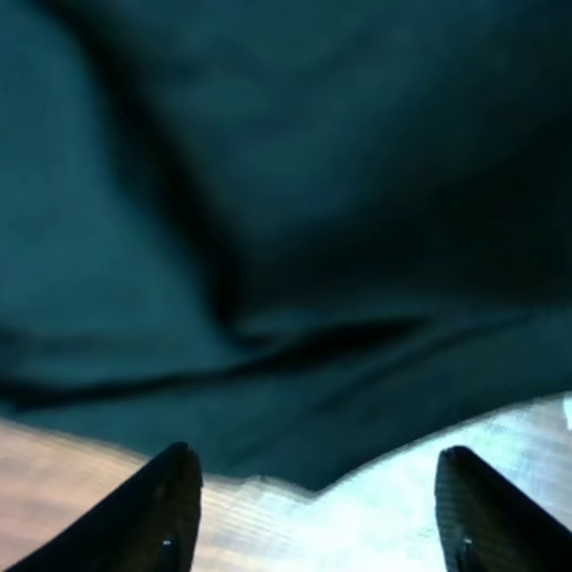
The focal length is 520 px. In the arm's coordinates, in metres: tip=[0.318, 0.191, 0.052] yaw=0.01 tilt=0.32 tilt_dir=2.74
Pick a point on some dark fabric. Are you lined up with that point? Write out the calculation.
Dark fabric: pixel (266, 229)
Where the gripper would land: (375, 348)
Error right in the picture ≈ -0.034 m
Error up in the picture ≈ 0.031 m
Picture right, in the arm's axes = (cos(yaw), sin(yaw)) = (cos(0.01), sin(0.01)) = (1.000, 0.010)
Picture up, in the arm's axes = (-sin(yaw), cos(yaw)) = (-0.010, 1.000)
Move = error right * picture right + error up * picture up = -0.034 * (1.000, 0.010) + 0.031 * (-0.010, 1.000) = (-0.034, 0.031) m
Target = tip + move = (0.318, 0.191) + (-0.034, 0.031) = (0.284, 0.222) m
Distance to move = sqrt((-0.034)^2 + 0.031^2) = 0.046 m
Lined up (within 0.02 m)? 0.046 >= 0.02, so no
